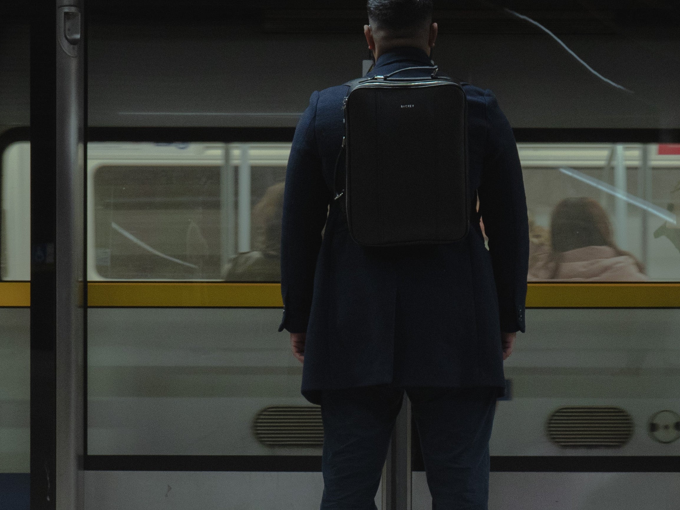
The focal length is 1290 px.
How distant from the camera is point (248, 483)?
4453mm

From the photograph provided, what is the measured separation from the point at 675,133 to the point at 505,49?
65cm

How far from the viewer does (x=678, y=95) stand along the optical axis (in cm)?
447

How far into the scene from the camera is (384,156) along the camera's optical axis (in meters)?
3.21

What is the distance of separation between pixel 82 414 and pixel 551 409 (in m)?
1.63

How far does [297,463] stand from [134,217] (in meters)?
1.02

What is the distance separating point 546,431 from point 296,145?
1.64 meters

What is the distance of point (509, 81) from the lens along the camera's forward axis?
177 inches

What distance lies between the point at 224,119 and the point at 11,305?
0.96m

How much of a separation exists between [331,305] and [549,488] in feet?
4.85

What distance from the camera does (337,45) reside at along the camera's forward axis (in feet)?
14.9

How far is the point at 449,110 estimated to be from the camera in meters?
3.22

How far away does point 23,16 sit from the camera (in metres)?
4.41

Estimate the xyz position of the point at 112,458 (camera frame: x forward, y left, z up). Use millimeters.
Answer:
(4490, 790, -710)

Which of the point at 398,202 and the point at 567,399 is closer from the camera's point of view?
the point at 398,202

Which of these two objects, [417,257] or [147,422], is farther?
[147,422]

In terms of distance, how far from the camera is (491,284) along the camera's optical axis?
3332 millimetres

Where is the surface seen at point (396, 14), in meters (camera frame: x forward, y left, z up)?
(3.36, -0.15, 0.62)

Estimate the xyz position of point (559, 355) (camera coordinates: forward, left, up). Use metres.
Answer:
(4.48, -0.77, -0.35)

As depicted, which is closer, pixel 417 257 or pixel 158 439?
pixel 417 257

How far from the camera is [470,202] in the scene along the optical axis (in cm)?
326
